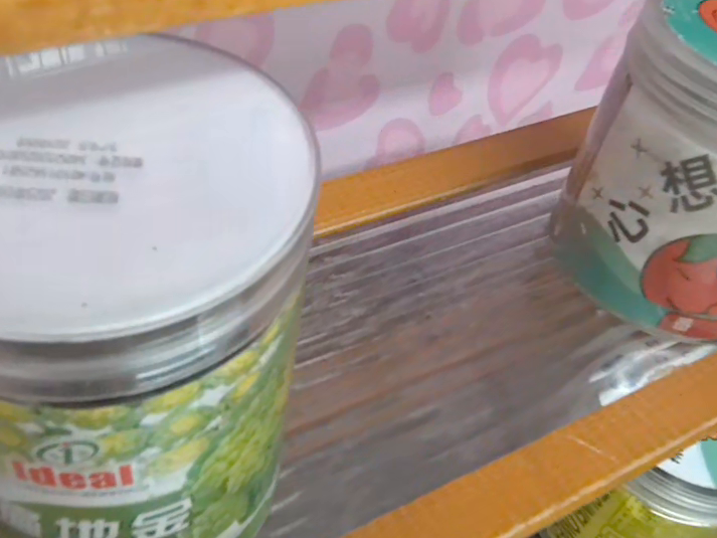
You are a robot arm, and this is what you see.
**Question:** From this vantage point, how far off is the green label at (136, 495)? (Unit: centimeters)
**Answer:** ~12.0 centimeters.

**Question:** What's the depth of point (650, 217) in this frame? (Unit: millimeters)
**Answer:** ~230 millimeters.

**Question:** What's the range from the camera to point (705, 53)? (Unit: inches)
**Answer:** ~8.1 inches.

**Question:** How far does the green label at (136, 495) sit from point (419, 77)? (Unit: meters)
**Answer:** ~0.417 meters.

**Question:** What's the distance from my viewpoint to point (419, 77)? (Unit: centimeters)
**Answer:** ~49.4 centimeters.

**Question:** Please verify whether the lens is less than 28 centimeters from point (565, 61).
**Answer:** No.

